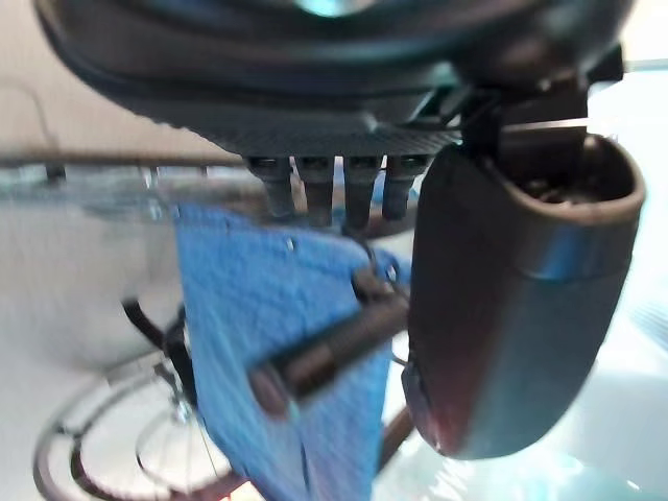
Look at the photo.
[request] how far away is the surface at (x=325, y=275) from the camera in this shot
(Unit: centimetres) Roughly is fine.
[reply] Roughly 34 cm.
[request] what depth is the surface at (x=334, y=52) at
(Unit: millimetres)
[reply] 43 mm or so.
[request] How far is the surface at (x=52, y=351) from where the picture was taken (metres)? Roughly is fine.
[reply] Around 0.66 m.
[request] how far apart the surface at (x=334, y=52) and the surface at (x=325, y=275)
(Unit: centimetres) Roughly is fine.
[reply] It's about 30 cm.
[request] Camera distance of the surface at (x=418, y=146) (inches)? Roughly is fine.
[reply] I'd estimate 3 in.
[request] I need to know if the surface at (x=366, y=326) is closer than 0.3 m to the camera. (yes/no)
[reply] Yes
